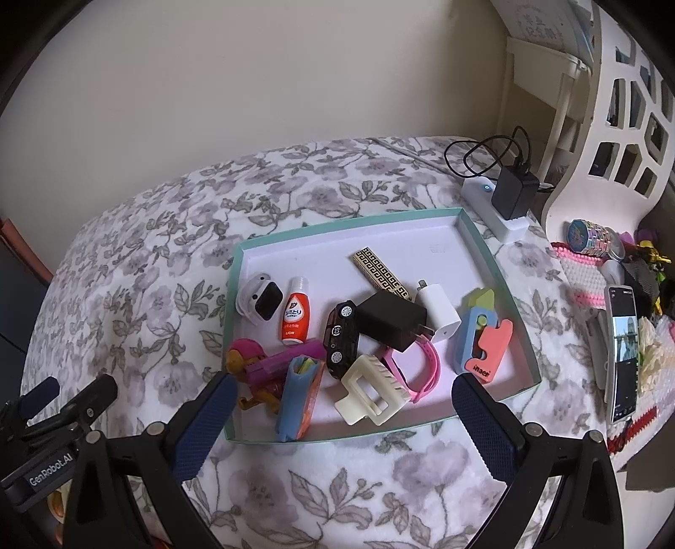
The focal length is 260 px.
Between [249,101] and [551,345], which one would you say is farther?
[249,101]

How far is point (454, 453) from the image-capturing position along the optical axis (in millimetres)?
187

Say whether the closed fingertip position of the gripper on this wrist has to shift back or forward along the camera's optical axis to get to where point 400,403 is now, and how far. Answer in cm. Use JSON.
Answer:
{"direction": "forward", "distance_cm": 4.6}

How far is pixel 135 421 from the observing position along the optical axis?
0.224m

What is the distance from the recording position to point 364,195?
0.369 m

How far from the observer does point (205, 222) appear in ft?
1.255

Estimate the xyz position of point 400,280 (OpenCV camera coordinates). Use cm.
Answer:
(6.4, -1.9, 28.5)

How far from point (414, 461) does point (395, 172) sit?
0.410 m

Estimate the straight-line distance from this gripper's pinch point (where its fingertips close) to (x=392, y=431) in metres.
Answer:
0.094

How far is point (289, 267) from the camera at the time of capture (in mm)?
311

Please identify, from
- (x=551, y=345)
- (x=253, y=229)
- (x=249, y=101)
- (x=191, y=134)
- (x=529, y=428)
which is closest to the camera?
(x=529, y=428)

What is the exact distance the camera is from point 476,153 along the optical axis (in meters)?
0.424

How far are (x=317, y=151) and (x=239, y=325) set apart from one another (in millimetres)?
378

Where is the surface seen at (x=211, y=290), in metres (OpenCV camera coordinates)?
(-0.172, -0.010, 0.313)

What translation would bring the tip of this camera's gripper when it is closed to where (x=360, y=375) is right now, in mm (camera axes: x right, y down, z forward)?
(14, 28, 79)

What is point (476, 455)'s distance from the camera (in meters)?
0.182

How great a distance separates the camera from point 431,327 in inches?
8.50

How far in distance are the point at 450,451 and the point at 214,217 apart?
45.7 centimetres

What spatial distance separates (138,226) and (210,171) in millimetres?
212

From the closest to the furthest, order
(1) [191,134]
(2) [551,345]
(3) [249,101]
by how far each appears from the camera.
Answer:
(2) [551,345] < (3) [249,101] < (1) [191,134]

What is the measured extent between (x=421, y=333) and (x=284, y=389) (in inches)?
4.94

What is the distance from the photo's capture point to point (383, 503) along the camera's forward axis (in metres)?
0.172

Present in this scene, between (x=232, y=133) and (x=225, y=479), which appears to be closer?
(x=225, y=479)

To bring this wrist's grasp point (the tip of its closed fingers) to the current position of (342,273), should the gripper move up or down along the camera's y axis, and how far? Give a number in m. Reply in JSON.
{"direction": "up", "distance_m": 0.065}

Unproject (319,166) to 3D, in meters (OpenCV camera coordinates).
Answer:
(-0.042, -0.238, 0.429)

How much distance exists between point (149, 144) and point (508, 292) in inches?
31.49
